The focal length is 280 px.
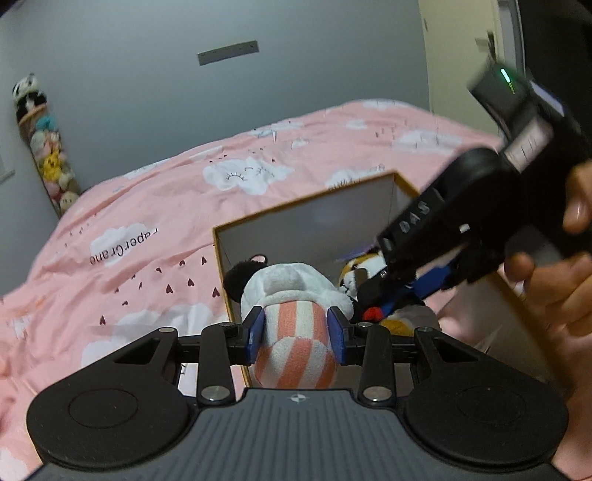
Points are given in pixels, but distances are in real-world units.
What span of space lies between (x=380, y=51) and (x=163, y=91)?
1697mm

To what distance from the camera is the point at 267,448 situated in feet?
0.14

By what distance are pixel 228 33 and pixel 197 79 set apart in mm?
408

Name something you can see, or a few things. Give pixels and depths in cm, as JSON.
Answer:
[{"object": "panda plush", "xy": [285, 285], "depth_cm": 15.6}]

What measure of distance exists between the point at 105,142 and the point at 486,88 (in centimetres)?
218.2

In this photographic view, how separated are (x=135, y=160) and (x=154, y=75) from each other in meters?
0.63

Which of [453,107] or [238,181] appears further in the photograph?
[453,107]

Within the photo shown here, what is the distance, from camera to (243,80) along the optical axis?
5.467ft

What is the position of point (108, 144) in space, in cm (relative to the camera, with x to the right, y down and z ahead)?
(-137.5, -75.5, 155.5)

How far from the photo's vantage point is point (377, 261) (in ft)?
0.71

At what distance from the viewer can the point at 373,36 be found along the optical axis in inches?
66.01

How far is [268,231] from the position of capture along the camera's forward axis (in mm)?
300

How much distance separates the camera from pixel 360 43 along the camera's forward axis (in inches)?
66.86

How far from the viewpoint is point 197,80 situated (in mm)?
1567

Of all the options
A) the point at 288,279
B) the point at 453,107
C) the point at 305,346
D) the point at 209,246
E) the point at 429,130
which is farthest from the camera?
the point at 453,107

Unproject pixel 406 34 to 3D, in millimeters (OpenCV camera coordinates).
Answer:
(924, -1828, 1705)

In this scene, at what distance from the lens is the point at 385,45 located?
1.74 m

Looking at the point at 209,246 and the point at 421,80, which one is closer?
the point at 209,246
